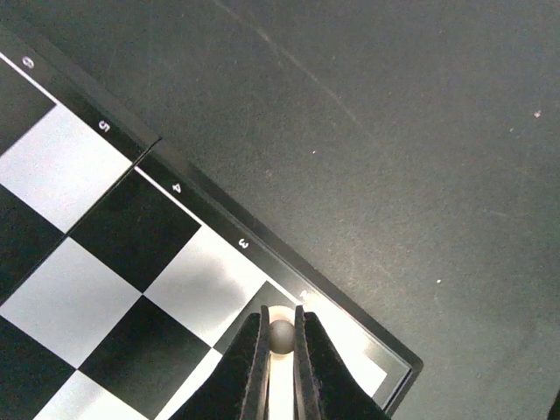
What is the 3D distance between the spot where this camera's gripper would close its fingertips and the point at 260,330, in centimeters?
2.0

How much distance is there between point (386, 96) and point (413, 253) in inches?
2.99

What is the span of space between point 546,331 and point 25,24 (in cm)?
26.8

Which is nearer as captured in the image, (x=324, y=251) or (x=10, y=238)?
(x=10, y=238)

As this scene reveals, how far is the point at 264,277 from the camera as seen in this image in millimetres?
130

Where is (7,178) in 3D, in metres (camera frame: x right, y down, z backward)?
(-0.090, -0.011, -0.112)

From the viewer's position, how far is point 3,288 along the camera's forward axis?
110 mm

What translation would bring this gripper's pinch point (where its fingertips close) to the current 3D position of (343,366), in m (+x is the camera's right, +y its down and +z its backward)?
(0.011, -0.004, 0.032)

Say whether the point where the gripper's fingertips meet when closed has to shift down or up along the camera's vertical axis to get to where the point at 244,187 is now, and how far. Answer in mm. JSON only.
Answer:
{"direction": "up", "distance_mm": 44}

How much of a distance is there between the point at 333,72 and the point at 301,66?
0.016 meters

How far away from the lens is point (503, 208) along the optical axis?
0.176 metres

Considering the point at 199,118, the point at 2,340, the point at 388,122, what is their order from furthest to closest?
1. the point at 388,122
2. the point at 199,118
3. the point at 2,340

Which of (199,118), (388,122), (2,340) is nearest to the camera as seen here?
(2,340)

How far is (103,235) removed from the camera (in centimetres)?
11.8

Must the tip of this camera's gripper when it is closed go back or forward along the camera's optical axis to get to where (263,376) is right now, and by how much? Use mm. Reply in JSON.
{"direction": "back", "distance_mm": 34}

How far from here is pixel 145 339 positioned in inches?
4.69

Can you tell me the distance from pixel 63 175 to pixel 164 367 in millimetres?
75

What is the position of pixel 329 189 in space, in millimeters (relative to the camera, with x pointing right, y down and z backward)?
(22, -10, -155)

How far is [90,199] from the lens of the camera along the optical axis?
4.63 inches

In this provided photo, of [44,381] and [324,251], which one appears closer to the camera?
[44,381]

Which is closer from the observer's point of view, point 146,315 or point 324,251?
point 146,315

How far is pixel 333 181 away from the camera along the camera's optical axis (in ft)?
0.510

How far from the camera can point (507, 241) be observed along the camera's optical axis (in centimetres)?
17.6

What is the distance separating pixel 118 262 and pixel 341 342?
89 mm

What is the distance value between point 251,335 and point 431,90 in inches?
6.03

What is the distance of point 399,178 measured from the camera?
0.163 meters

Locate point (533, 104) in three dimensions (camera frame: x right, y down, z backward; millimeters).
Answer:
(137, -59, -185)
